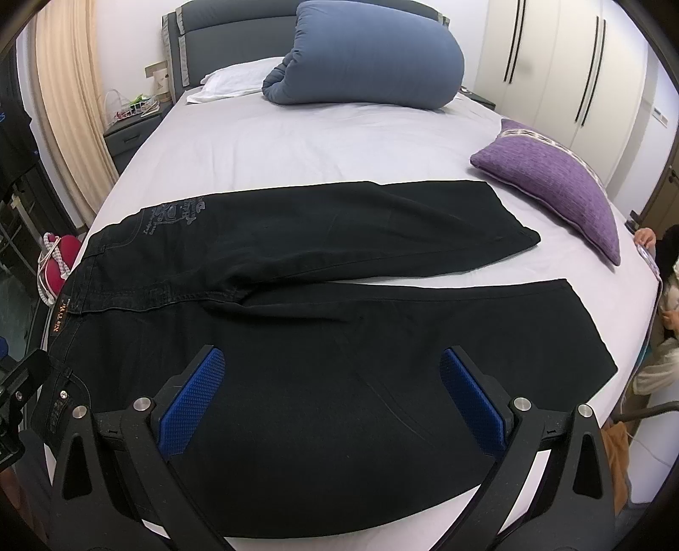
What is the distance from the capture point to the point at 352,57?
2.648 feet

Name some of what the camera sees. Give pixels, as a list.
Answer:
- purple cushion (551, 182)

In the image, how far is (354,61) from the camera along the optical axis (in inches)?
32.38

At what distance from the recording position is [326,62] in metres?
0.804
